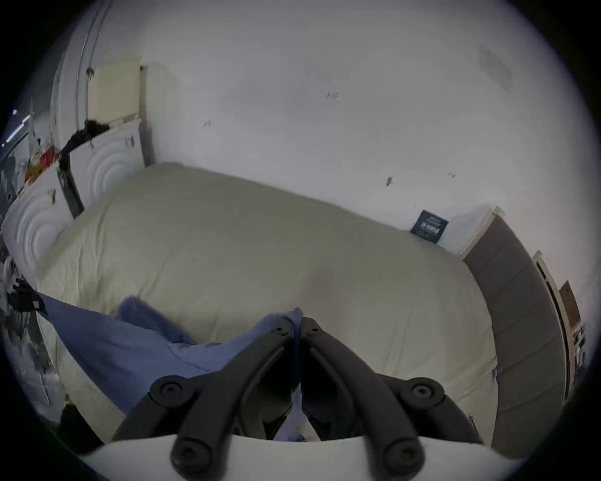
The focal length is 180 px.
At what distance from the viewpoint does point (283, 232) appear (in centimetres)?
60.2

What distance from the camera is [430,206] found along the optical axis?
70.1 cm

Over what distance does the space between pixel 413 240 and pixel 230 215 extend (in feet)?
2.654

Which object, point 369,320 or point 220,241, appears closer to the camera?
point 369,320

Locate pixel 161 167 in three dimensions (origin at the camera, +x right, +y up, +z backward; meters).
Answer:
(-0.916, 0.484, -0.871)

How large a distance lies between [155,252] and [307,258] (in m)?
0.478

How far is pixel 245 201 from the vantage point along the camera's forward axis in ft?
2.329

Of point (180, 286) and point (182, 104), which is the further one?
point (182, 104)

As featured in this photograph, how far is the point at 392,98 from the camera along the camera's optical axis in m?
0.485

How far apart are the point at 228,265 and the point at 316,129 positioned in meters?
0.638

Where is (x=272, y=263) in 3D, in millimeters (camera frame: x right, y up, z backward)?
(-80, -63, -492)

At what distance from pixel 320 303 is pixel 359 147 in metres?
0.632

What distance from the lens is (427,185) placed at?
0.652m

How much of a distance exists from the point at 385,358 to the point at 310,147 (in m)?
0.811

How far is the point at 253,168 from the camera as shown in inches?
33.86

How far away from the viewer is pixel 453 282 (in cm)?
53.7

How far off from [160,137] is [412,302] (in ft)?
5.558

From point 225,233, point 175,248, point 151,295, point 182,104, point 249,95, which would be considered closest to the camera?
point 151,295

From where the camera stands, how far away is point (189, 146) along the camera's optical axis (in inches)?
34.29

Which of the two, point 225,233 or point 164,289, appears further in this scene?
point 225,233

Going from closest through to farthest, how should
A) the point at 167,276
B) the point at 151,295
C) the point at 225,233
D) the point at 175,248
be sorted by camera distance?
the point at 151,295 → the point at 167,276 → the point at 175,248 → the point at 225,233

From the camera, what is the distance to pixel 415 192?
0.691 metres

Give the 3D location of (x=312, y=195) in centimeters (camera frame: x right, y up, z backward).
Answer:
(6.1, 22.7, -86.1)
